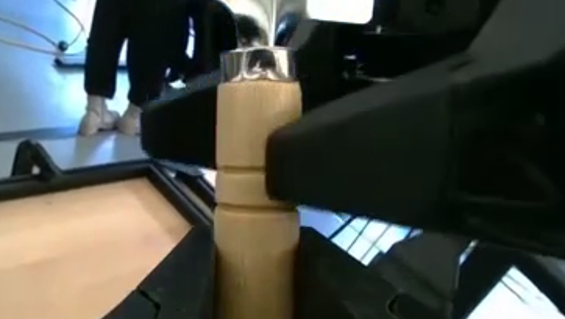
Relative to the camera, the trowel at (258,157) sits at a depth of 0.091 meters.
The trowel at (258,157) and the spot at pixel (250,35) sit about 0.023 meters from each other.
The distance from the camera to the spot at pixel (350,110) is 0.088 meters.
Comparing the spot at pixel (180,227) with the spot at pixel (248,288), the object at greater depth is the spot at pixel (180,227).
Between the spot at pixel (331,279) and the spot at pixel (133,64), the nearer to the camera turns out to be the spot at pixel (331,279).
